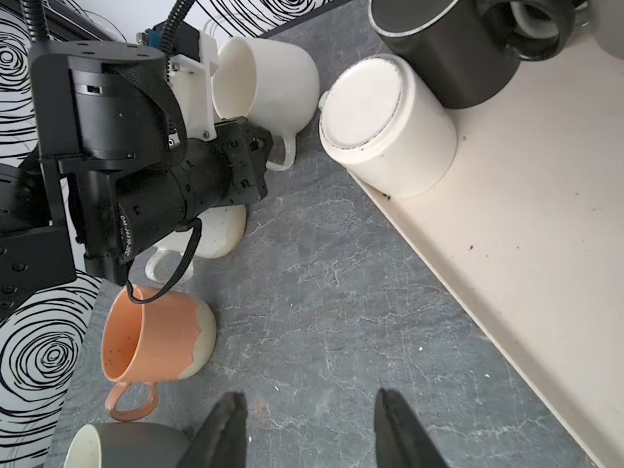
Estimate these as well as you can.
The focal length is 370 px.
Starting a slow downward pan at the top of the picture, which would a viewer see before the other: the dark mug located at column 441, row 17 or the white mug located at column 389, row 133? the dark mug
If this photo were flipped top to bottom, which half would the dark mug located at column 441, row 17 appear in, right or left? right
